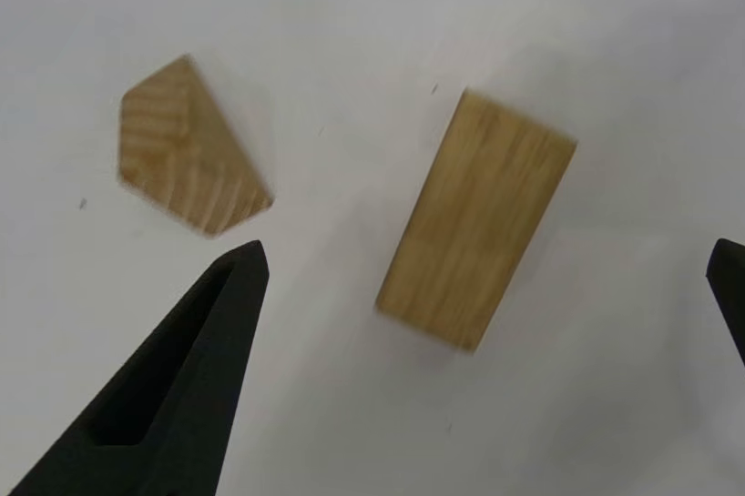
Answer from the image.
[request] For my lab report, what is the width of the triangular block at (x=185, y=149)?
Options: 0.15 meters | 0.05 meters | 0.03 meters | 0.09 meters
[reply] 0.03 meters
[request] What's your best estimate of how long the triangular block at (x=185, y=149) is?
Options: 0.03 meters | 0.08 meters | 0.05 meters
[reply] 0.05 meters
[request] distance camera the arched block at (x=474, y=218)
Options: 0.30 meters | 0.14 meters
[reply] 0.14 meters
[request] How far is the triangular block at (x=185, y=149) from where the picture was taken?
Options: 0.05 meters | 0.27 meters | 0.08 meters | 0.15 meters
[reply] 0.15 meters
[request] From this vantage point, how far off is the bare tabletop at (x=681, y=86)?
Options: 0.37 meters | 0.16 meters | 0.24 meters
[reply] 0.16 meters
